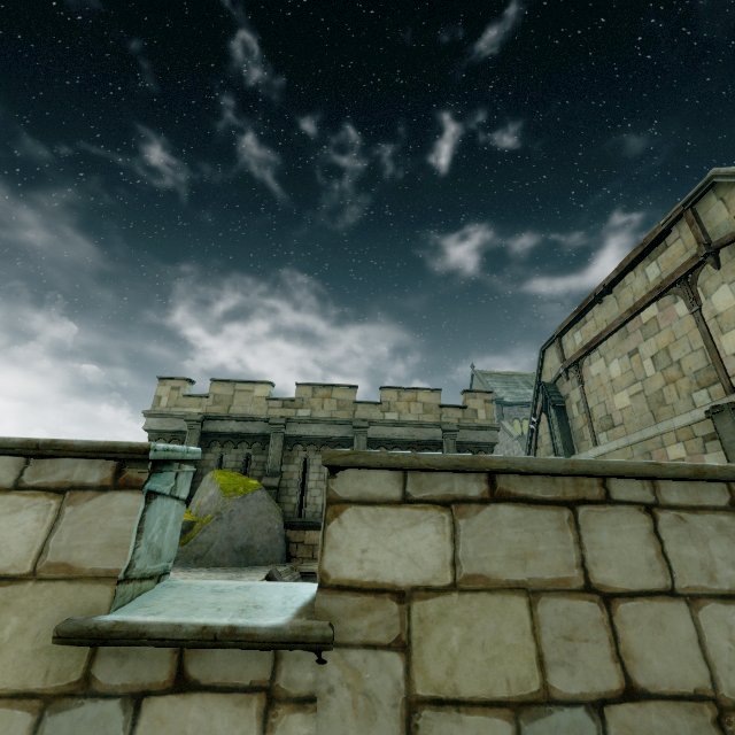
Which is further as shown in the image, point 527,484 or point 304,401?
point 304,401

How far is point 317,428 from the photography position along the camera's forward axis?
1450 cm

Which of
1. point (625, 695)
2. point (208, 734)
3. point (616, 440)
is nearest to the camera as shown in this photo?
point (208, 734)

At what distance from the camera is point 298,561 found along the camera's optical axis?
40.5 feet

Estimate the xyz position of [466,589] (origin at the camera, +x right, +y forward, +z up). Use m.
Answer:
(0.48, 1.79, -1.08)

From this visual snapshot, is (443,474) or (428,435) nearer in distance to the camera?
(443,474)

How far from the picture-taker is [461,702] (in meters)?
1.61

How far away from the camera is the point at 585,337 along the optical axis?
15.9 meters

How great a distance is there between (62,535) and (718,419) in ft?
41.9

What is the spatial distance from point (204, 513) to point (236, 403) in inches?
186

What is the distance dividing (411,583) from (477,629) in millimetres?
351

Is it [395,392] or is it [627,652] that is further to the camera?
[395,392]

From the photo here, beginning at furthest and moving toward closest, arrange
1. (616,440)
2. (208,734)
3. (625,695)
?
(616,440), (625,695), (208,734)

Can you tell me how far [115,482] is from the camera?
1922 millimetres

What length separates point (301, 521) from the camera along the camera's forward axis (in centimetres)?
1309

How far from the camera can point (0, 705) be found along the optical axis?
1.52 metres

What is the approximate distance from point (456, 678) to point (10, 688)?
6.24ft

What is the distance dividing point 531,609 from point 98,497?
7.28 feet

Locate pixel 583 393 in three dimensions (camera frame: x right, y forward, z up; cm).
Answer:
(926, 1572, -111)

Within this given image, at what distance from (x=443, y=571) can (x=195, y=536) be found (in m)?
10.5

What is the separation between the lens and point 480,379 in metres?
43.2

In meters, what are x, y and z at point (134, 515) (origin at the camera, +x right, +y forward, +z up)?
(-1.19, 1.87, -0.75)

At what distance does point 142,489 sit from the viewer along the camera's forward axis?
1.95m
